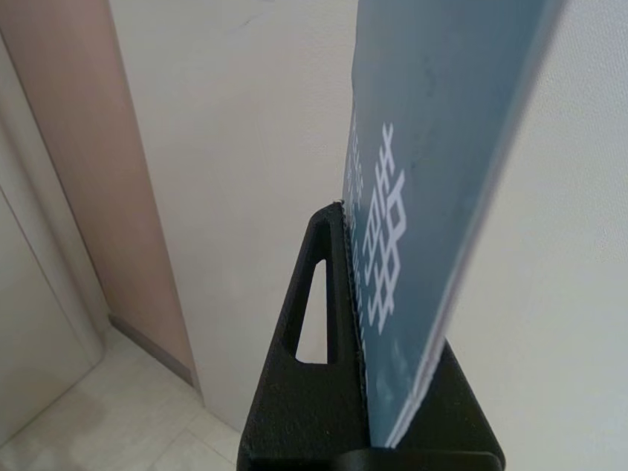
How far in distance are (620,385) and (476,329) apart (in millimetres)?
111

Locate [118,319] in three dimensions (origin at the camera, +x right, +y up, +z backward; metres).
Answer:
(-0.479, -0.206, -1.146)

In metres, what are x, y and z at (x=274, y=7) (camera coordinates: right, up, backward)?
(-0.029, 0.166, -0.349)

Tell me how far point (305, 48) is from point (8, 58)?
0.574m

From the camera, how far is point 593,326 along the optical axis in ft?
1.134

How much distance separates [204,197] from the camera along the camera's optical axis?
54.5 centimetres

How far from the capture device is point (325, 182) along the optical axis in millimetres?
418

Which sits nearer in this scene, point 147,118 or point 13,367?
point 147,118

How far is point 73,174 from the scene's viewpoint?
814 millimetres

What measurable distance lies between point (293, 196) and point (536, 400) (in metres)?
0.287

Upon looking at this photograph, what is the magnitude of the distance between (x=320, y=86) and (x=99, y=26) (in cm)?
33.8

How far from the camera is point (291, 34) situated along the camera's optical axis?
1.163 ft

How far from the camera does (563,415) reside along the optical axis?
0.418m

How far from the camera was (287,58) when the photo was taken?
0.368 m

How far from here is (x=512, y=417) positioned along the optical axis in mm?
457

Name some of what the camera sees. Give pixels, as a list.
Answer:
- sign [424,200]

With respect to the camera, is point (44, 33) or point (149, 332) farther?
point (149, 332)
